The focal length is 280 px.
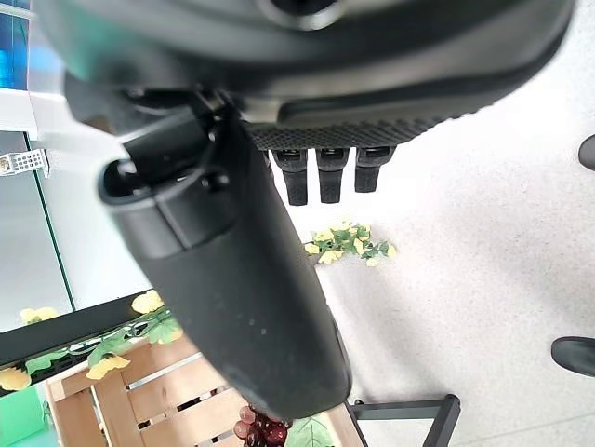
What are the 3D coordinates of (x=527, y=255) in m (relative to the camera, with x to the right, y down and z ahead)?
(0.439, 0.045, 0.529)

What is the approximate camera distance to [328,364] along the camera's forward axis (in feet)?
0.280

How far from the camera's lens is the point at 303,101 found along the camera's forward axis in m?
0.053

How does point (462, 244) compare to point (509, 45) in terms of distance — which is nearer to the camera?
point (509, 45)

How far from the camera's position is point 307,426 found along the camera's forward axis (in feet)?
1.270

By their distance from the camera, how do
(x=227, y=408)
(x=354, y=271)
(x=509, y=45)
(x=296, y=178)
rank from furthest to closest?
(x=354, y=271) > (x=227, y=408) > (x=296, y=178) > (x=509, y=45)

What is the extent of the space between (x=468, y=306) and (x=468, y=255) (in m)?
0.115

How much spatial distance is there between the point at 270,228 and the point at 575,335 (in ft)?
2.328

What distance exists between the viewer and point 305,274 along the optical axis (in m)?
0.077

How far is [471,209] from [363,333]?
42.2 cm

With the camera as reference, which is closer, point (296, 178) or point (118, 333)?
point (296, 178)

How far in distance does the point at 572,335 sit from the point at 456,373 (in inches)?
9.34

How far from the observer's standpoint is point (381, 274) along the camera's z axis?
0.707 meters

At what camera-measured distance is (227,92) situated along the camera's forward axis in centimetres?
5.2

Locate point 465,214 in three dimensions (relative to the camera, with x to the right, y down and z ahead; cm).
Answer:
(34.7, -3.6, 57.5)

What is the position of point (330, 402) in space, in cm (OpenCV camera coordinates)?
(1.1, 5.6, 9.1)

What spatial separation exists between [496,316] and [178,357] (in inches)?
25.05

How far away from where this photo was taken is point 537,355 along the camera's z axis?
546 mm

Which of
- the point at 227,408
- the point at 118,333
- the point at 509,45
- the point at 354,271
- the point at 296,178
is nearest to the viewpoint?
the point at 509,45

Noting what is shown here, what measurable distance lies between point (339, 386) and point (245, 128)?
0.276 feet

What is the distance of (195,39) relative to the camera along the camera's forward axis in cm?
4.1

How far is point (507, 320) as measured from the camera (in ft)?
1.865

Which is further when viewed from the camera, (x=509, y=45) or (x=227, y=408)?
(x=227, y=408)
